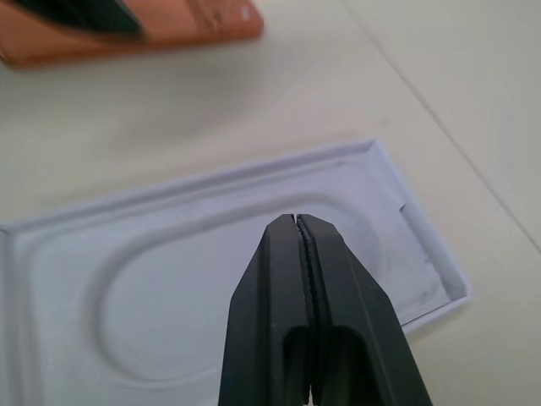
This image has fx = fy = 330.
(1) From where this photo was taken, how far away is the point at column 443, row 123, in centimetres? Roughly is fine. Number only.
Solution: 23
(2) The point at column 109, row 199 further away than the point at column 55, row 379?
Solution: yes
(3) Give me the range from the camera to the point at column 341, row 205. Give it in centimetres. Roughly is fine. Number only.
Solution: 16
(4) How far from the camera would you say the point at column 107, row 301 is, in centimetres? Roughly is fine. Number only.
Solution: 13
